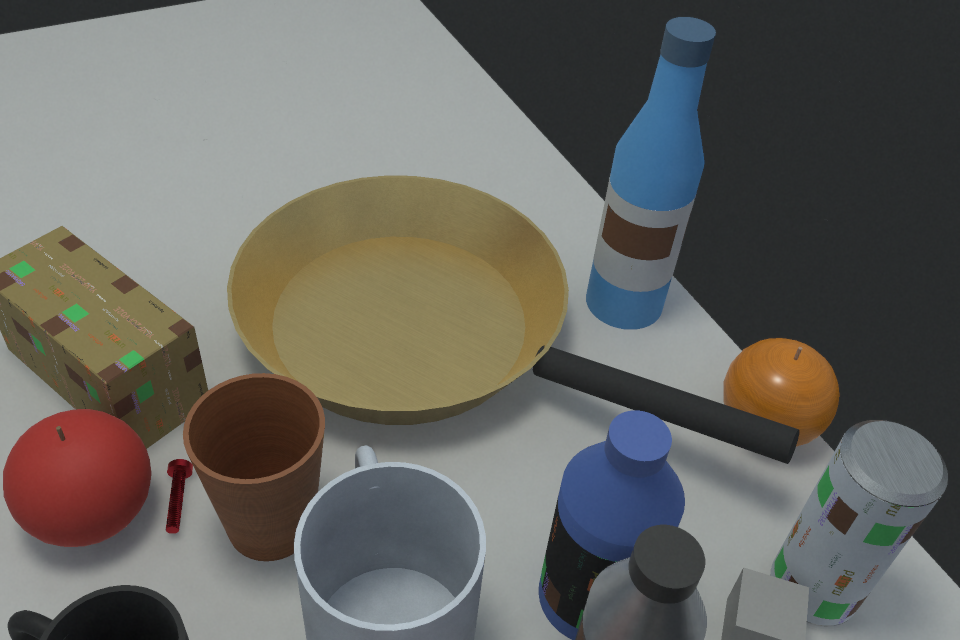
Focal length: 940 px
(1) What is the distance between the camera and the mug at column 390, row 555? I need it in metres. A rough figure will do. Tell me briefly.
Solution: Depth: 0.55 meters.
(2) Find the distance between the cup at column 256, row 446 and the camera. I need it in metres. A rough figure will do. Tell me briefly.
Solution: Close to 0.56 meters.
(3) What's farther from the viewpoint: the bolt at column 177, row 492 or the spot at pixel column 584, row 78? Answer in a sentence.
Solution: My answer is the spot at pixel column 584, row 78.
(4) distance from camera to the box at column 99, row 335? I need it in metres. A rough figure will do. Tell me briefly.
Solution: Looks like 0.57 meters.
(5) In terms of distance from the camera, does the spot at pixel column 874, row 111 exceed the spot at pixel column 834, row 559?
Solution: Yes.
